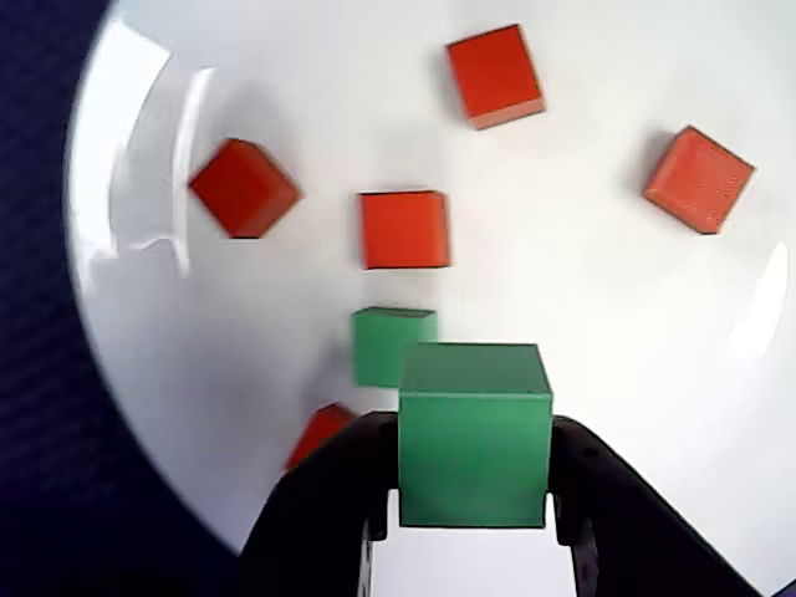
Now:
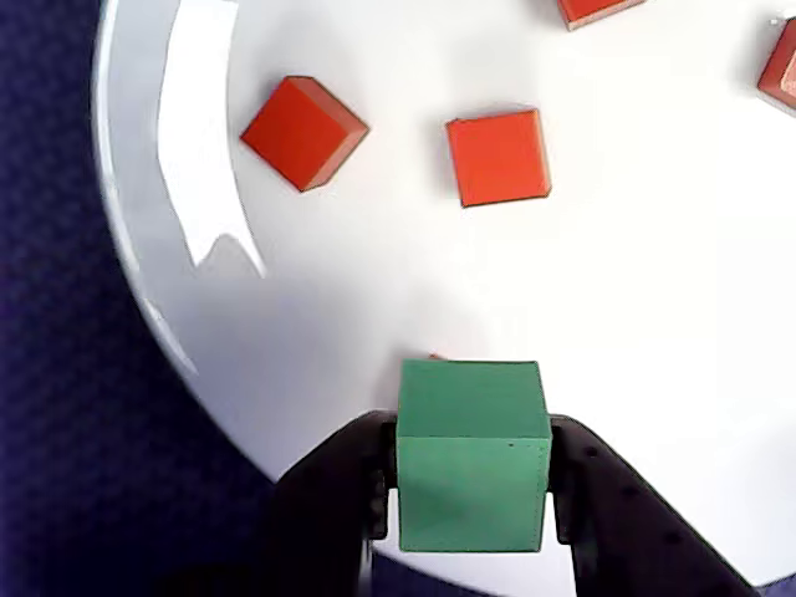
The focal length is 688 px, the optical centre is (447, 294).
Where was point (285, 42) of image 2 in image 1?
[245, 110]
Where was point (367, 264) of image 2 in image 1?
[282, 309]
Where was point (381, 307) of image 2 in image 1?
[288, 348]
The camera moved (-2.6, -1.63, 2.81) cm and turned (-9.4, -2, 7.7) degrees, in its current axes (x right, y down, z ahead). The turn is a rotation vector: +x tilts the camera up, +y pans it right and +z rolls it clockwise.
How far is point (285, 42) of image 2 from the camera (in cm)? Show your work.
Match in image 1: (245, 110)
Lens distortion: too large to triangulate
Estimated depth ~ 18.5 cm
